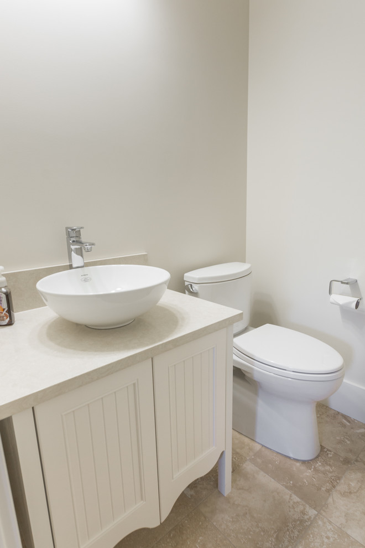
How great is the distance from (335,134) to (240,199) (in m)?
0.62

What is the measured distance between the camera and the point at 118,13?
1.25m

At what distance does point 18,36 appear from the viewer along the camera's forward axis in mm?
1042

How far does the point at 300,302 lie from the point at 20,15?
1.79 metres

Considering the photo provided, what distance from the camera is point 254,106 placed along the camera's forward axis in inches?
73.7

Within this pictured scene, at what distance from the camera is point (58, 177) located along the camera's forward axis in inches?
46.5

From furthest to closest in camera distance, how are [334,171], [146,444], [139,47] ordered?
[334,171], [139,47], [146,444]

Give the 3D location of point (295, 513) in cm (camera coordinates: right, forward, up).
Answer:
(43, 118, -90)

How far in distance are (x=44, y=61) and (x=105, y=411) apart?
1173 mm

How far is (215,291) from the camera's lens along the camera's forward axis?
157 cm

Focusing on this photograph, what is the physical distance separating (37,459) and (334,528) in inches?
42.5

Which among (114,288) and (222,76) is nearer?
(114,288)

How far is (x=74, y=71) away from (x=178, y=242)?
33.3 inches

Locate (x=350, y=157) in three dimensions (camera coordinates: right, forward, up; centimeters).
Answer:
(81, 151, 56)

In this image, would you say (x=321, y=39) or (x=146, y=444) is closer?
(x=146, y=444)

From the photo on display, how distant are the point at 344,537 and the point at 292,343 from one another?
708 mm

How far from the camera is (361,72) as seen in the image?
4.67 feet

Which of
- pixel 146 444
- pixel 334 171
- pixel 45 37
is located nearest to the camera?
pixel 146 444

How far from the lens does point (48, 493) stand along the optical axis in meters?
0.74

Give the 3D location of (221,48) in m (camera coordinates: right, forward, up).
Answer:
(0.21, 1.68, 1.20)

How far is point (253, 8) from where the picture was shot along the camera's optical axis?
179cm

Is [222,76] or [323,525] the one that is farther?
[222,76]

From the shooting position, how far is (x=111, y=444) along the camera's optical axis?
84 centimetres
